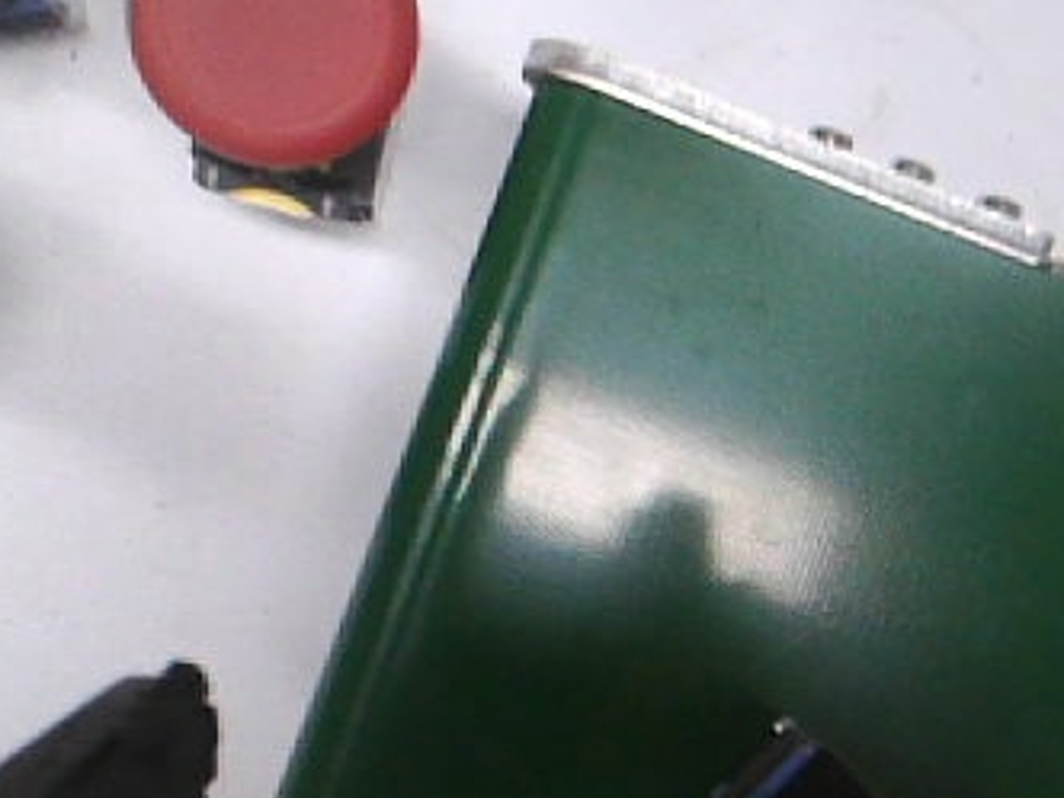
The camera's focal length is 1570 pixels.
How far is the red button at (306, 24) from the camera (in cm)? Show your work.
True size ≈ 3.8 cm
Endpoints: (129, 24), (418, 24)
Size in the image = 418 - 129 = 289 px
Depth = focal length · true size / size in the image = 1570 · 3.8 / 289 = 20.6 cm
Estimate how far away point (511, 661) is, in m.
0.22
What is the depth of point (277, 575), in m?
0.29
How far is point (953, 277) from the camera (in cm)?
23.2
